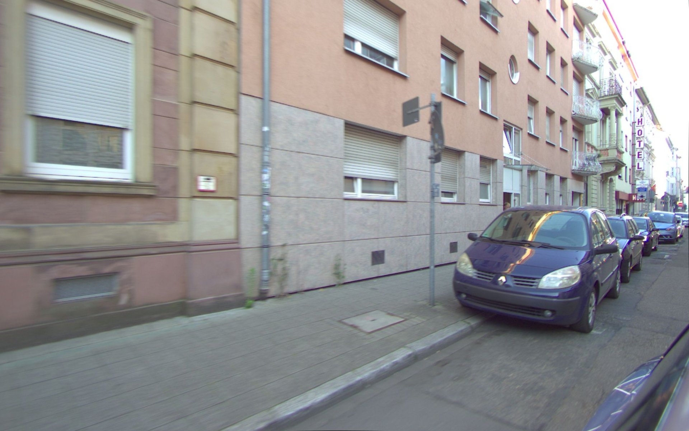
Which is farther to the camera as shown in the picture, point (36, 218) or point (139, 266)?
point (139, 266)

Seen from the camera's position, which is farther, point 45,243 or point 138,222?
point 138,222

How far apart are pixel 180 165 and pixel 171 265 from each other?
126 cm

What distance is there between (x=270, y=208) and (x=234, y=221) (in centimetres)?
64

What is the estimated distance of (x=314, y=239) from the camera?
617 centimetres

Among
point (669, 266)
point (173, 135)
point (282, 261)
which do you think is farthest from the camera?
point (669, 266)

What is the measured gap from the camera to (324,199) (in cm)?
633

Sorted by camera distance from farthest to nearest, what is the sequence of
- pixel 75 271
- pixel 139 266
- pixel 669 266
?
pixel 669 266 > pixel 139 266 > pixel 75 271

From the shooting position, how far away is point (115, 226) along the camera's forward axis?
416cm

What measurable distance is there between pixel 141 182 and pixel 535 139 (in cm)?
1421

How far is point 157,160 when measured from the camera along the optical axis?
4.53 metres

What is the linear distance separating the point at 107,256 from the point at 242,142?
2.24 meters

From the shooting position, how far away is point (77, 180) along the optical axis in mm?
3897

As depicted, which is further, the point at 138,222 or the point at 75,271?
the point at 138,222

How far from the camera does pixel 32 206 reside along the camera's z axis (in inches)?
144

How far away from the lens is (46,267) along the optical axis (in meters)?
3.67

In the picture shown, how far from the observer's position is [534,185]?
14589mm

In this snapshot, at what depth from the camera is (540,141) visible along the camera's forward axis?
14.4 metres

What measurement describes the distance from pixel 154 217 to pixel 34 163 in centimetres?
129

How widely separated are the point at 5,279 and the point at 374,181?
19.8 ft

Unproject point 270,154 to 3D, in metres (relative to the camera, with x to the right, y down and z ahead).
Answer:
(-1.09, -0.86, 5.58)

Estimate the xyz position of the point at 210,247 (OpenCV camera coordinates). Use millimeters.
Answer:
(-1739, 465, 4797)

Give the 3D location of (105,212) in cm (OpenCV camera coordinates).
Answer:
(-272, 1, 414)
